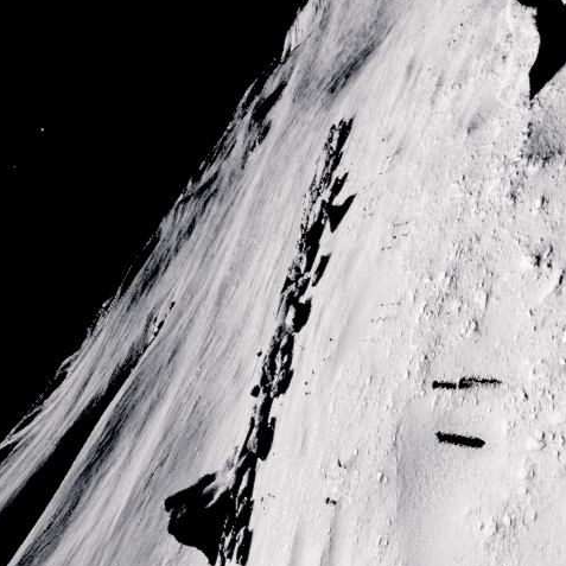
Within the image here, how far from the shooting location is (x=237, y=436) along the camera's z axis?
1829 centimetres

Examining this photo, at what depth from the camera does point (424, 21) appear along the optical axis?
9.63 m

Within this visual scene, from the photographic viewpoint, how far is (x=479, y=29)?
4520 millimetres

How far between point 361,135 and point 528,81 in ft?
32.2

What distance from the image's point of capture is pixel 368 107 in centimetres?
1300

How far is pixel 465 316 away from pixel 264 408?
27.8ft

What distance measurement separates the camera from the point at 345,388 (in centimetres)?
413

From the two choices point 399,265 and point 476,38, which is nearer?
point 399,265

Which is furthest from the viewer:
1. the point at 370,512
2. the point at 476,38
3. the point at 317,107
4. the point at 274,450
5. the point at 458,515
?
the point at 317,107

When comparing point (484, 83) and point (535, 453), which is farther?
point (484, 83)

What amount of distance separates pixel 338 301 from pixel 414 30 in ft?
31.1

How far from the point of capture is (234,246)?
54.3m

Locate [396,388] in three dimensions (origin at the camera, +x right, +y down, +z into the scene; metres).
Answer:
(0.89, 0.81, 3.00)

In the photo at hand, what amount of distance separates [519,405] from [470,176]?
6.93 feet

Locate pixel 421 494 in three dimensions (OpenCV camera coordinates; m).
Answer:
(0.79, 1.19, 2.22)

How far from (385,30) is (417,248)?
50.1 m

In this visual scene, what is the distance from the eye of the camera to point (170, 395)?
43.3 meters

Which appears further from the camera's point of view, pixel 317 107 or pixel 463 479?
pixel 317 107

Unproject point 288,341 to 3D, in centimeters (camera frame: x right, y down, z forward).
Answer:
(16, 145, 978)

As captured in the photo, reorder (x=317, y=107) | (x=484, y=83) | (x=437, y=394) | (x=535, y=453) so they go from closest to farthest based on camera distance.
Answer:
1. (x=535, y=453)
2. (x=437, y=394)
3. (x=484, y=83)
4. (x=317, y=107)

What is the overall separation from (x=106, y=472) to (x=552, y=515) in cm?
5852

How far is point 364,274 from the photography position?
518 centimetres

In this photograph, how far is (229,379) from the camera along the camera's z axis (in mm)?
25334
